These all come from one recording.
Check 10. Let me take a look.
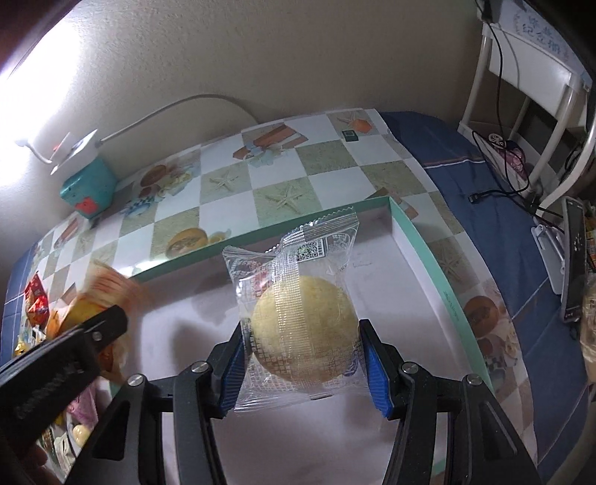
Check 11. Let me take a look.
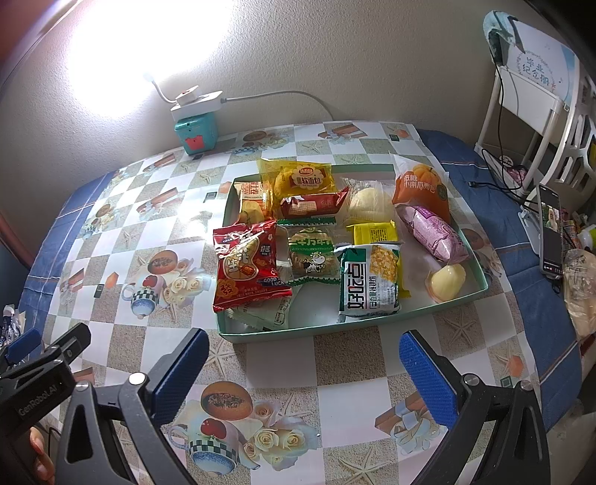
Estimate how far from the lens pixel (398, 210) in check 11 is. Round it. 10 inches
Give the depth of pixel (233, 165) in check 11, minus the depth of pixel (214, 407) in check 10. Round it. 13 inches
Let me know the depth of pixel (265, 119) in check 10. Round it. 13 inches
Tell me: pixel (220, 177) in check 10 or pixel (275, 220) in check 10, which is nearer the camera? pixel (275, 220) in check 10
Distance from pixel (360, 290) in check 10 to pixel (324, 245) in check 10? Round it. 3 inches
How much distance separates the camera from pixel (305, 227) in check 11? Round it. 10 inches
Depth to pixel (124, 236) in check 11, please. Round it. 12 inches
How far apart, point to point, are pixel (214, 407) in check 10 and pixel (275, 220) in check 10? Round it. 8 inches
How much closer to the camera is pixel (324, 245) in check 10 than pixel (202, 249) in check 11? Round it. 7 inches
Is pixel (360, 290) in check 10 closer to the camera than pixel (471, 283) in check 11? yes
